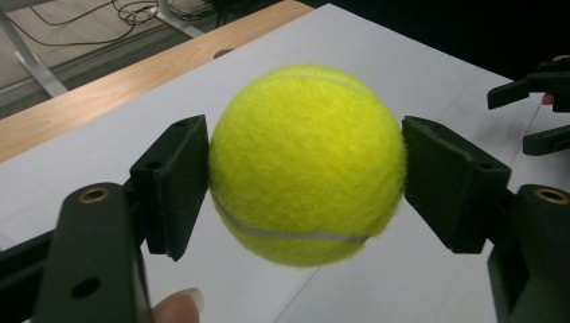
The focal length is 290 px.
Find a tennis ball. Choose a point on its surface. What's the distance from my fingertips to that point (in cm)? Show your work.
Where the fingertips would meet: at (297, 149), depth ~ 10.8 cm
Tennis ball: at (307, 164), depth ~ 6.5 cm
Ahead = object depth - fingertip depth = 6.5 - 10.8 = -4.3 cm
Right of the fingertips ~ 0.0 cm
Down from the fingertips ~ 0.5 cm
Distance = sqrt(ahead**2 + right**2 + down**2) = sqrt((-4.3)**2 + 0.0**2 + 0.5**2) = 4.3 cm
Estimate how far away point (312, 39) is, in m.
0.490
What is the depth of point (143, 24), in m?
1.870
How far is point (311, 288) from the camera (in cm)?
23.3
